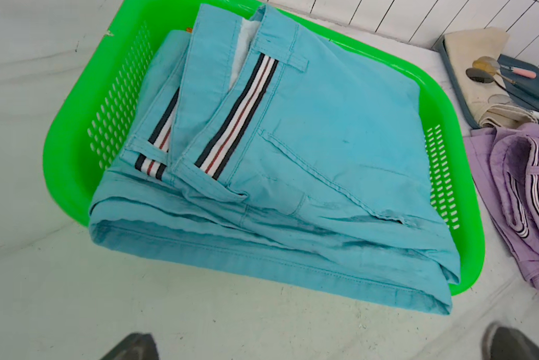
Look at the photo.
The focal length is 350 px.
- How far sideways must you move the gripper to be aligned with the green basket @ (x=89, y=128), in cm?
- From here, 15 centimeters left.
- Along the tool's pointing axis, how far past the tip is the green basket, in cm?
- 16 centimeters along the approach axis.
